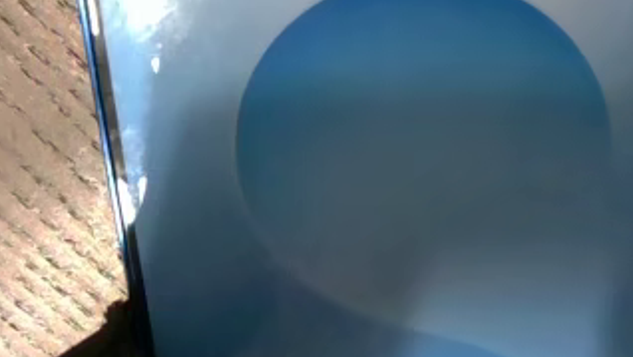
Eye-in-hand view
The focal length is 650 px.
the surface at x=444, y=122 camera range = 72 mm
true distance the surface at x=500, y=242 to the surface at x=221, y=68 = 39 mm
direct distance the surface at x=444, y=122–the surface at x=144, y=124 = 35 mm
the surface at x=434, y=16 ↔ the surface at x=484, y=142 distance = 16 mm
the surface at x=484, y=142 distance from viewpoint = 73 mm
camera-to-surface at x=500, y=242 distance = 77 mm
